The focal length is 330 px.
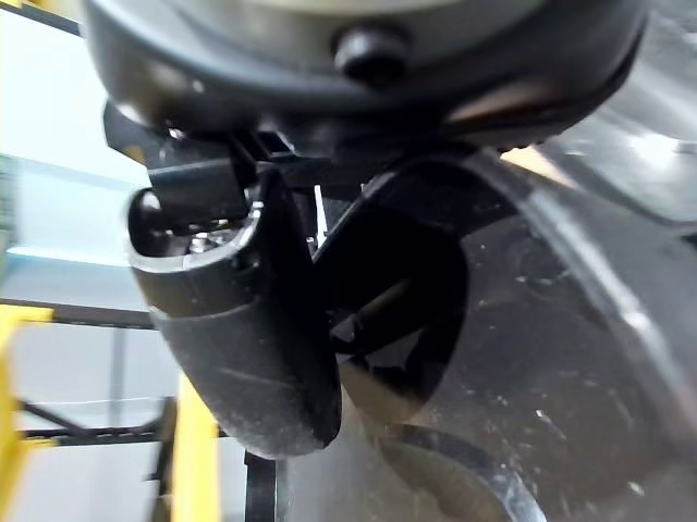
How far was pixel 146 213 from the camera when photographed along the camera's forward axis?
0.061 meters

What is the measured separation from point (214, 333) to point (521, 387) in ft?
0.219

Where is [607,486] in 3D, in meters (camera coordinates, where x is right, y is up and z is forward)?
(0.051, -0.043, 0.064)

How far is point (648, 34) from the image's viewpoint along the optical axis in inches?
6.87

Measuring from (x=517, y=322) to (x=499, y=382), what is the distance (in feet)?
0.053

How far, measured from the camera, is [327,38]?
4.4cm

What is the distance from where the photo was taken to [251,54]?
45 millimetres

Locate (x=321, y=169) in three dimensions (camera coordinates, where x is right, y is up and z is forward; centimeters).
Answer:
(-0.5, 2.1, 6.8)

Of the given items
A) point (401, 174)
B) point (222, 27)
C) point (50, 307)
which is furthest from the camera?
point (50, 307)

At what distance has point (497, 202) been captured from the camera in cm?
6.5

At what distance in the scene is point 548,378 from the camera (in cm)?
6.9

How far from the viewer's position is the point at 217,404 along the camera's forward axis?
0.236ft

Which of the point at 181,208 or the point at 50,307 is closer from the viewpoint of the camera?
the point at 181,208

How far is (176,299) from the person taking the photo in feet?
0.188

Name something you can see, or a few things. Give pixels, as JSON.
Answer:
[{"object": "glossy black shell", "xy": [545, 348]}]

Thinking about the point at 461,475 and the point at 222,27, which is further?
the point at 461,475

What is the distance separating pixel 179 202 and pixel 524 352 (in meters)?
0.076

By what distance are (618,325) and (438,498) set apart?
0.253 ft
